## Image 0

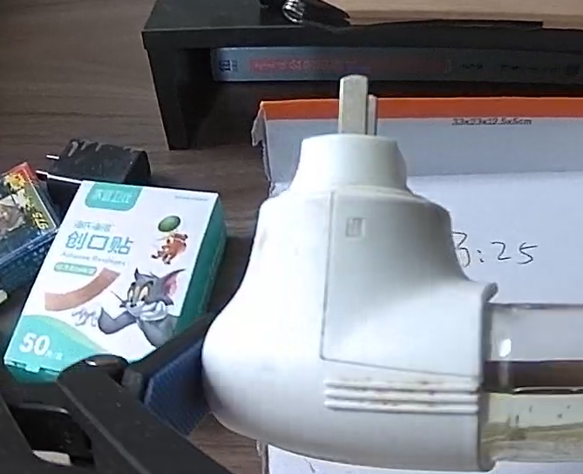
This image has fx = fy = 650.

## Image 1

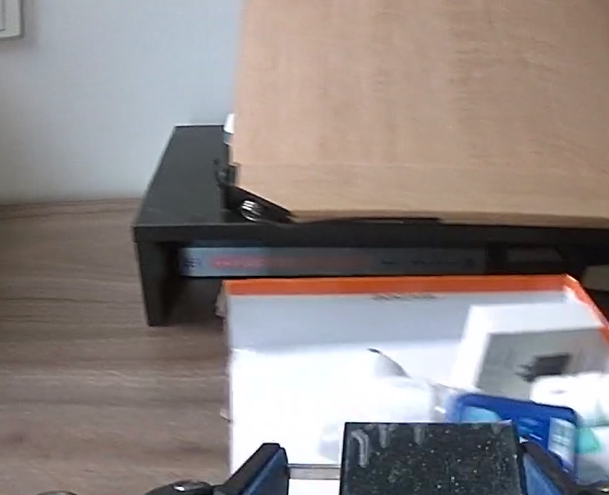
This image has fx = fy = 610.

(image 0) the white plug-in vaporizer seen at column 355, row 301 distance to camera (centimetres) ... 11
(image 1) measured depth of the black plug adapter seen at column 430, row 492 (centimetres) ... 12
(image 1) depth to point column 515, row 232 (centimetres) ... 39
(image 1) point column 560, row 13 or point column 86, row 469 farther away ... point column 560, row 13
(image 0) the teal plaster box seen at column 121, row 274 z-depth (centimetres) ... 26
